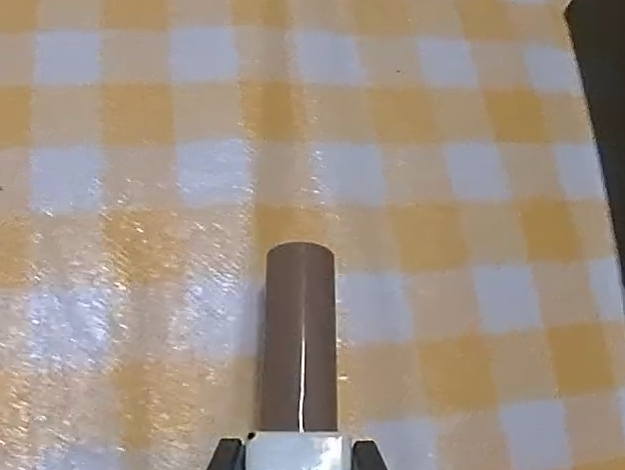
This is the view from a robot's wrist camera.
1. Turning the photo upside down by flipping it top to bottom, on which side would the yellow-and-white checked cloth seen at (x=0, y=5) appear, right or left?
Left
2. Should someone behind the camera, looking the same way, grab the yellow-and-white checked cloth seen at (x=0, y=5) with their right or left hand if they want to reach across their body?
Right
